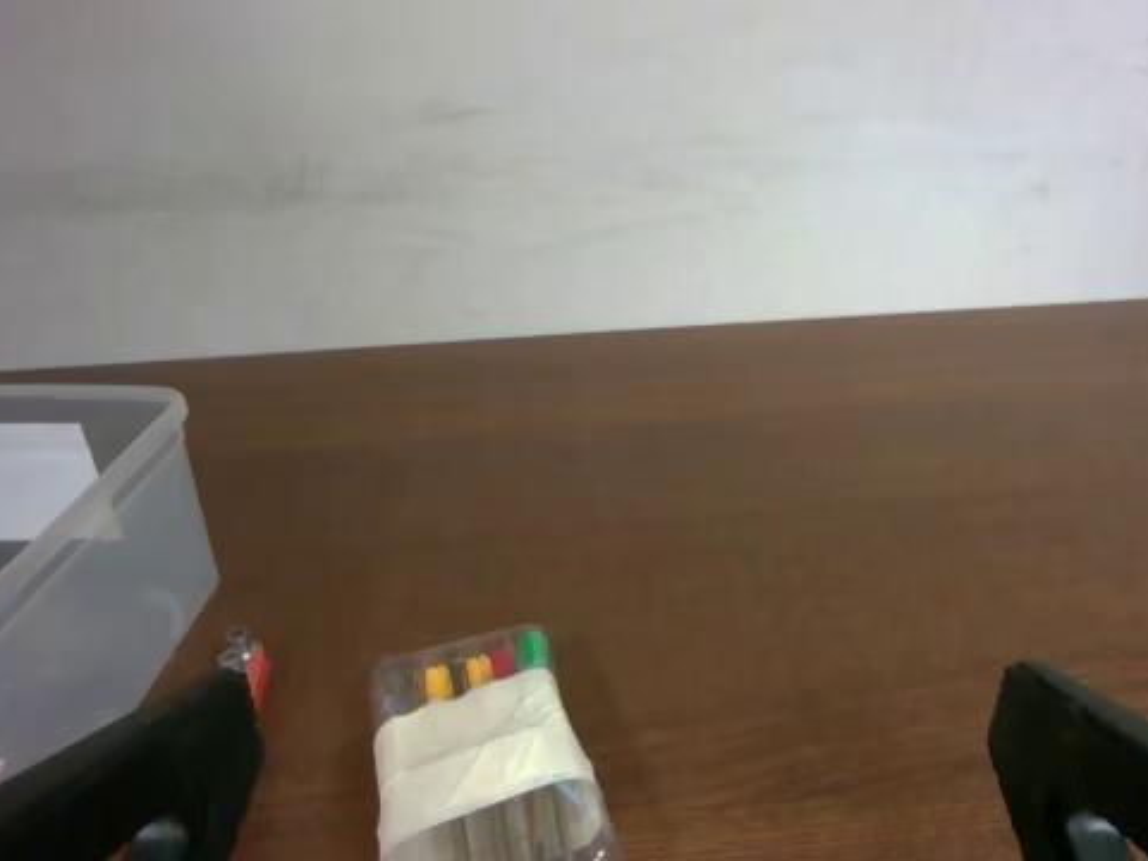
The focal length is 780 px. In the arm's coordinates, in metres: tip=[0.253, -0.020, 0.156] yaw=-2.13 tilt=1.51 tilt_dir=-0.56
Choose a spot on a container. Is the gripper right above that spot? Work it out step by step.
Container: at (41, 577)
Going straight down, the gripper lands: below the image
Error right in the image ≈ -0.188 m
Error up in the image ≈ 0.122 m
Image right, in the arm's axes = (cos(yaw), sin(yaw)) = (cos(-2.13), sin(-2.13)) = (-0.531, -0.848)
Image up, in the arm's axes = (-sin(yaw), cos(yaw)) = (0.848, -0.531)
Move = error right · image right + error up · image up = -0.188 · (-0.531, -0.848) + 0.122 · (0.848, -0.531) = (0.203, 0.095) m
New position = tip + move = (0.253, -0.020) + (0.203, 0.095) = (0.456, 0.075) m
Distance to move = √(0.203² + 0.095²) = 0.224 m
Lined up (within 0.02 m)? 0.224 ≥ 0.02, so no
